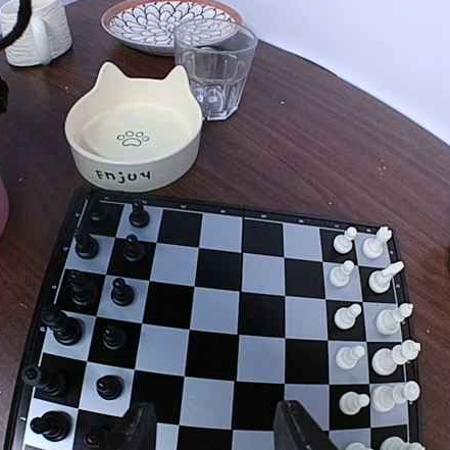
Input: How much up-down offset separates the cream cat bowl at (134, 129) from the TCP's approach line in the tool frame?
Output: Offset is 5.1 cm up.
Input: nearest to the jaws — the board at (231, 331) or the white chessmen at (390, 320)?
Output: The answer is the board.
Input: The cream cat bowl at (134, 129): how far in front of the fingers, along the direction the hand points?
Output: Around 28.1 cm to go.
